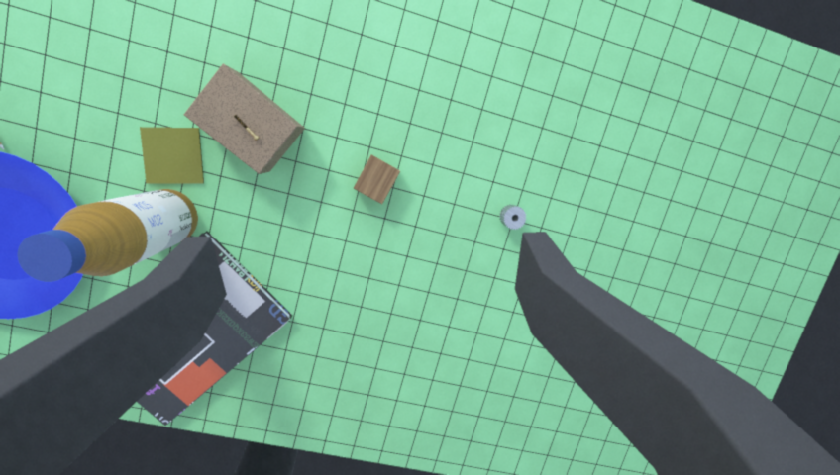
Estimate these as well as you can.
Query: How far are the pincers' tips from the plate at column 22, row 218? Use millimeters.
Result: 446 millimeters.
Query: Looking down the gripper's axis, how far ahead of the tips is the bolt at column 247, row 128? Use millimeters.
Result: 260 millimeters.
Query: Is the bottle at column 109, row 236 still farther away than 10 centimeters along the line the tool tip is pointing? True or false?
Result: True.
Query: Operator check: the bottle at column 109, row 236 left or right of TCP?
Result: Left.
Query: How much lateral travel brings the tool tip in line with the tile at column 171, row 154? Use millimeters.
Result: 205 millimeters to the left.
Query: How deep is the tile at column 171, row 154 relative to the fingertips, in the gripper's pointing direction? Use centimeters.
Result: 29.0 centimeters.
